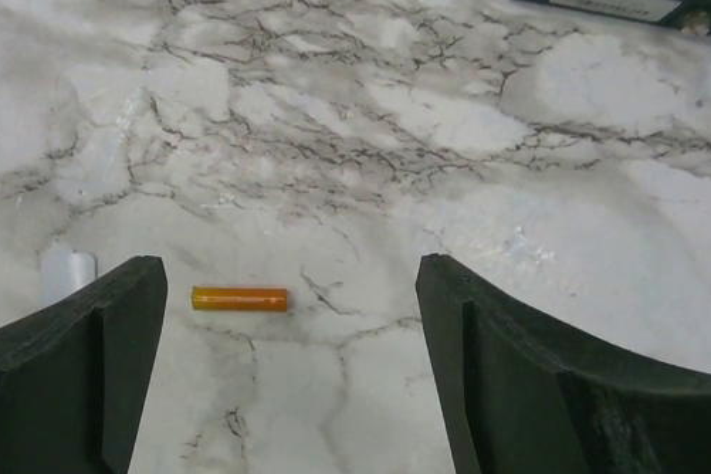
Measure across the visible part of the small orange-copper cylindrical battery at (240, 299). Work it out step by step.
Physical size ≈ 4.3 cm
Endpoints: (192, 298), (287, 300)
Apparent size = √((287 - 192)² + (300 - 298)²) = 95 px
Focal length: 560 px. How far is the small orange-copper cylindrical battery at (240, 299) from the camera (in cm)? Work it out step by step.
Depth = focal length · physical size / apparent size = 560 · 4.3 / 95 = 25.3 cm
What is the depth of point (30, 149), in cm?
27.2
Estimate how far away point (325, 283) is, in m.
0.26
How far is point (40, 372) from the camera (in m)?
0.08
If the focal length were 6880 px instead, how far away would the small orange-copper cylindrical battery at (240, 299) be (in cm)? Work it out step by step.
Depth = focal length · physical size / apparent size = 6880 · 4.3 / 95 = 311.4 cm
